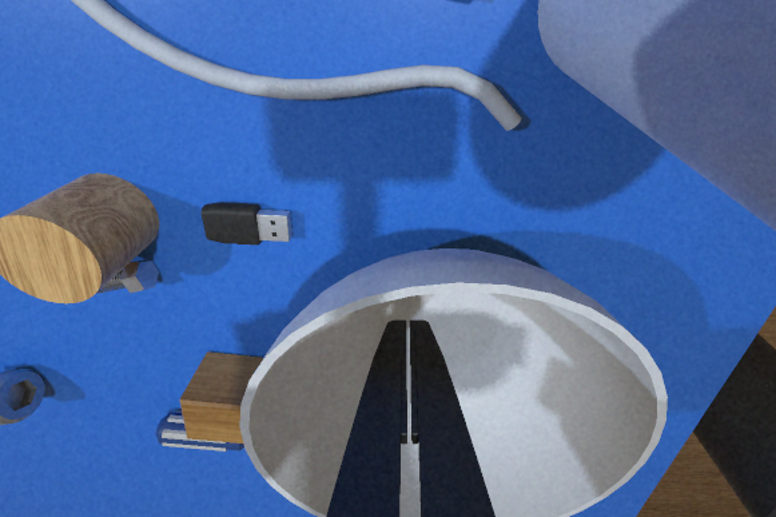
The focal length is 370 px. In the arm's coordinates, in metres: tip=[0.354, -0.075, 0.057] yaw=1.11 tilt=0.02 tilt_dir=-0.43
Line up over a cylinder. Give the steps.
Cylinder: at (72, 238)
Spot straight below the gripper: (407, 265)
Offset right in the image: about -0.105 m
Offset up in the image: about 0.027 m
Image right, in the arm's axes = (cos(yaw), sin(yaw)) = (cos(1.11), sin(1.11)) = (0.445, 0.896)
Image up, in the arm's axes = (-sin(yaw), cos(yaw)) = (-0.896, 0.445)
Move = offset right * image right + offset up * image up = -0.105 * (0.445, 0.896) + 0.027 * (-0.896, 0.445) = (-0.071, -0.082) m
New position = tip + move = (0.354, -0.075) + (-0.071, -0.082) = (0.283, -0.157) m
Distance to move = sqrt((-0.071)^2 + (-0.082)^2) = 0.108 m
Lined up before the move (within 0.02 m)? 0.108 >= 0.02, so no
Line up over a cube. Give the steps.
Cube: at (217, 397)
Spot straight below the gripper: (407, 265)
Offset right in the image: about -0.086 m
Offset up in the image: about -0.063 m
Image right, in the arm's axes = (cos(yaw), sin(yaw)) = (cos(1.11), sin(1.11)) = (0.445, 0.896)
Image up, in the arm's axes = (-sin(yaw), cos(yaw)) = (-0.896, 0.445)
Move = offset right * image right + offset up * image up = -0.086 * (0.445, 0.896) + (-0.063) * (-0.896, 0.445) = (0.018, -0.105) m
New position = tip + move = (0.354, -0.075) + (0.018, -0.105) = (0.372, -0.180) m
Distance to move = sqrt(0.018^2 + (-0.105)^2) = 0.107 m
Lined up before the move (within 0.02 m)? 0.107 >= 0.02, so no
